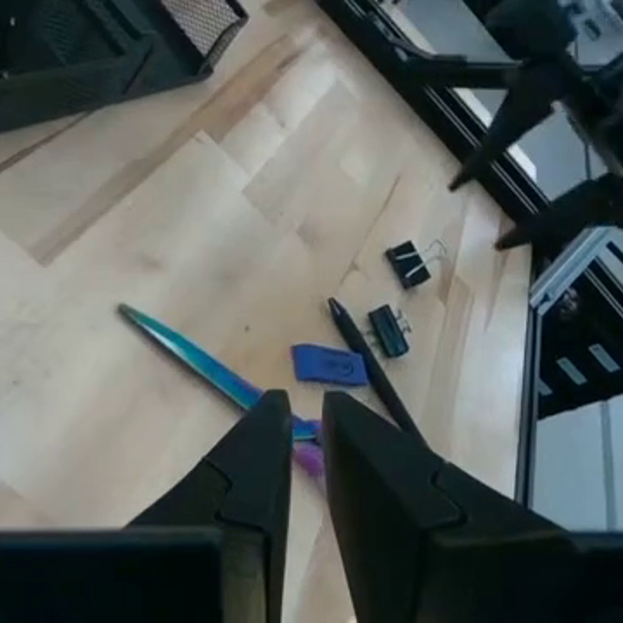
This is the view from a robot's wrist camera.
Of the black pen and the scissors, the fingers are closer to the scissors.
